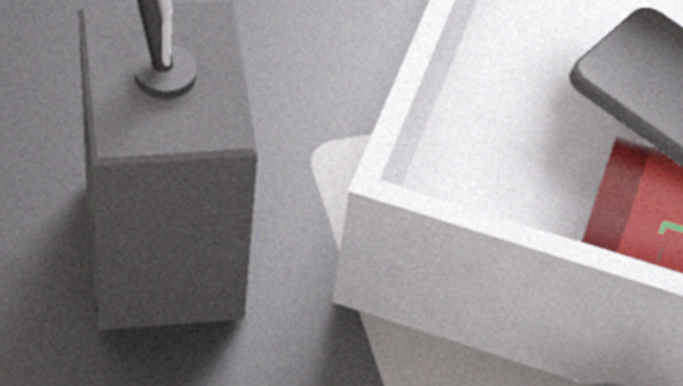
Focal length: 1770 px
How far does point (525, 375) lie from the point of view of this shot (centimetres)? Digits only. 72.7
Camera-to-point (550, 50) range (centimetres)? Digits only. 83.8
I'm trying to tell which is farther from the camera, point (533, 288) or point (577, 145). point (577, 145)
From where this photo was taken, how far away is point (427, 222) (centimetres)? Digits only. 68.2
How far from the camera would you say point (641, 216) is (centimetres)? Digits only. 72.8
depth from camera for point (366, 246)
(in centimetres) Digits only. 70.6
